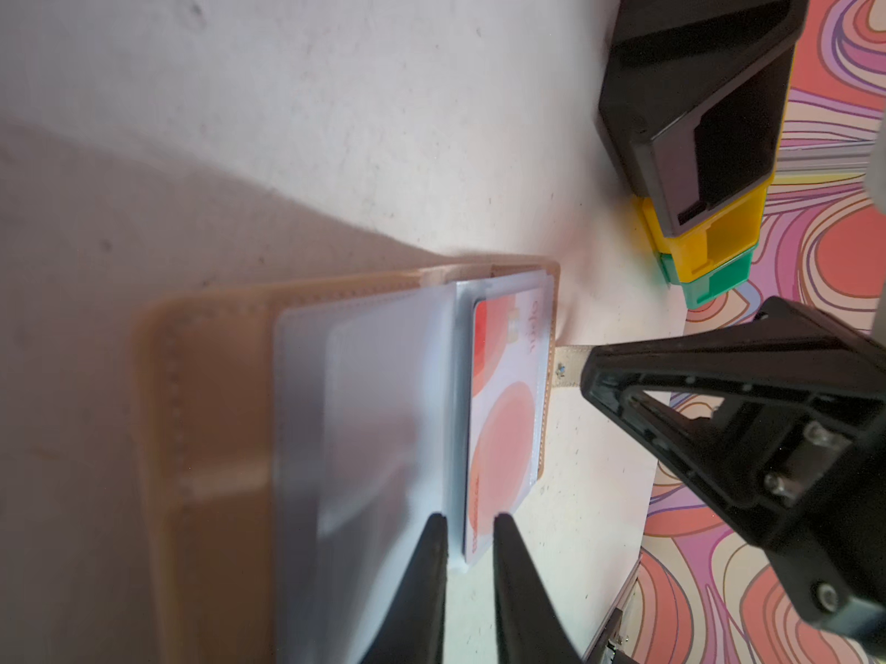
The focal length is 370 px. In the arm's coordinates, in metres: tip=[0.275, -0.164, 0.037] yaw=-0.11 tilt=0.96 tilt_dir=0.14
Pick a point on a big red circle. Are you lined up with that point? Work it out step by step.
Big red circle: pixel (502, 425)
Where the gripper would land if lowered vertically: (398, 500)
Gap right in the picture ≈ 0.052 m
Gap up in the picture ≈ 0.001 m
Picture right, in the arm's axes = (cos(yaw), sin(yaw)) = (cos(-0.11), sin(-0.11)) = (0.994, -0.110)
Picture up, in the arm's axes = (-sin(yaw), cos(yaw)) = (0.110, 0.994)
Move = gap right · picture right + gap up · picture up = 0.052 · (0.994, -0.110) + 0.001 · (0.110, 0.994) = (0.052, -0.005) m
New position = tip + move = (0.275, -0.164) + (0.052, -0.005) = (0.327, -0.169) m
Distance to move = √(0.052² + (-0.005)²) = 0.052 m
Lined up (within 0.02 m)? 0.052 ≥ 0.02, so no
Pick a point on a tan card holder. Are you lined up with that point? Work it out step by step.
Tan card holder: pixel (206, 403)
Where the gripper would land if lowered vertically: (398, 500)
Gap right in the picture ≈ -0.041 m
Gap up in the picture ≈ 0.045 m
Picture right, in the arm's axes = (cos(yaw), sin(yaw)) = (cos(-0.11), sin(-0.11)) = (0.994, -0.110)
Picture up, in the arm's axes = (-sin(yaw), cos(yaw)) = (0.110, 0.994)
Move = gap right · picture right + gap up · picture up = -0.041 · (0.994, -0.110) + 0.045 · (0.110, 0.994) = (-0.036, 0.049) m
New position = tip + move = (0.275, -0.164) + (-0.036, 0.049) = (0.239, -0.115) m
Distance to move = √((-0.036)² + 0.049²) = 0.061 m
Lined up (within 0.02 m)? 0.061 ≥ 0.02, so no
